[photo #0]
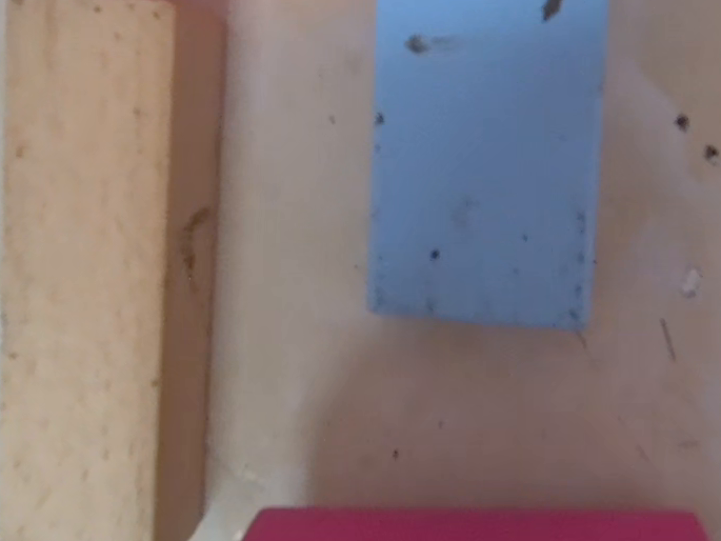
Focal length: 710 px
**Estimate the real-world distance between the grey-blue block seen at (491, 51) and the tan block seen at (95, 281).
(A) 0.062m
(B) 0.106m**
A

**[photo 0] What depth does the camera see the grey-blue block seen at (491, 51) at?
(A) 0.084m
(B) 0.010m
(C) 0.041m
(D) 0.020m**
A

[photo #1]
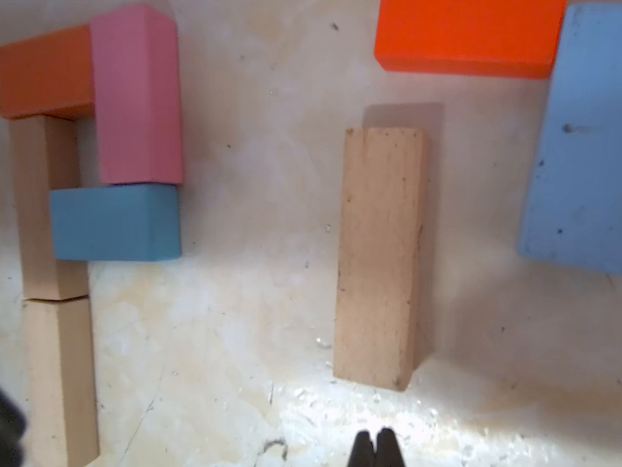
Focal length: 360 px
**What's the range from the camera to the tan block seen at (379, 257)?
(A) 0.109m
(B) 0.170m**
A

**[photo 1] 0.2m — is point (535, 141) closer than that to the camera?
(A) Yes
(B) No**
A

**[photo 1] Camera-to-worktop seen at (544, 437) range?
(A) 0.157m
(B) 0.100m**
B

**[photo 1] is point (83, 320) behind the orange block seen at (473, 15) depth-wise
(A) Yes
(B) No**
A

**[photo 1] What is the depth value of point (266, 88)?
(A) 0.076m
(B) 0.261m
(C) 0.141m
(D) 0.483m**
C

